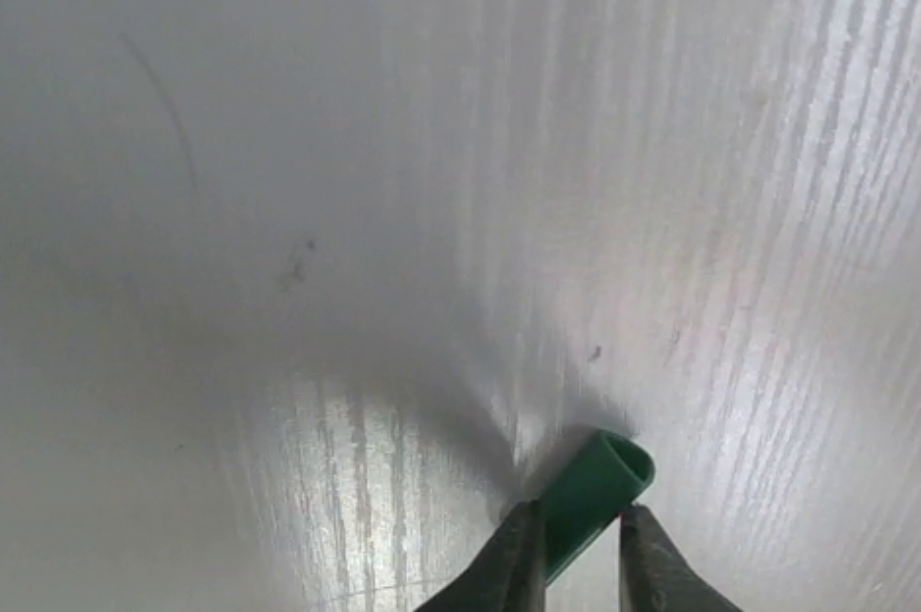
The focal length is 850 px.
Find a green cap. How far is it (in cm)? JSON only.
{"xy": [605, 477], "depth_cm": 14.7}
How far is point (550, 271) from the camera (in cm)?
11.9
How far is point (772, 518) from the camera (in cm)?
19.4
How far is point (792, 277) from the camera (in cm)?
13.9
